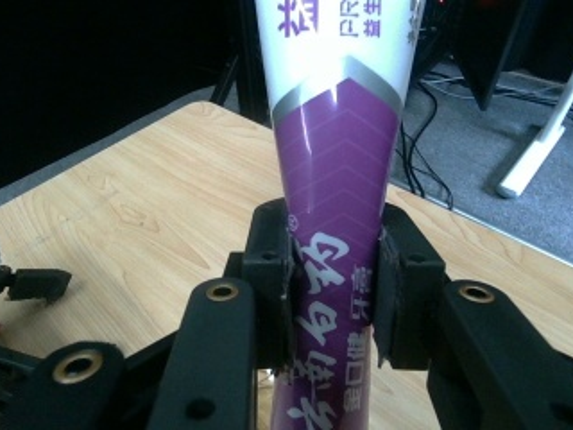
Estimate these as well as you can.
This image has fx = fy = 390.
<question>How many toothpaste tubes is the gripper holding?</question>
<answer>The gripper is holding one toothpaste tube.</answer>
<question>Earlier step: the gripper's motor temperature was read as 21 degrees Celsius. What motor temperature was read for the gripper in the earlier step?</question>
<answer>The gripper's motor temperature was read as 21 degrees Celsius.</answer>
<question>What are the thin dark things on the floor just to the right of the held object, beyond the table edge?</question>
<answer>They are black cables.</answer>
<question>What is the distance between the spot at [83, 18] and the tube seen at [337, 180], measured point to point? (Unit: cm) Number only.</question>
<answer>123.8</answer>
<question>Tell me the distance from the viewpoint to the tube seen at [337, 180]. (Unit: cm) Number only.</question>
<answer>8.0</answer>
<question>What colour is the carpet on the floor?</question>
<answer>The carpet is grey.</answer>
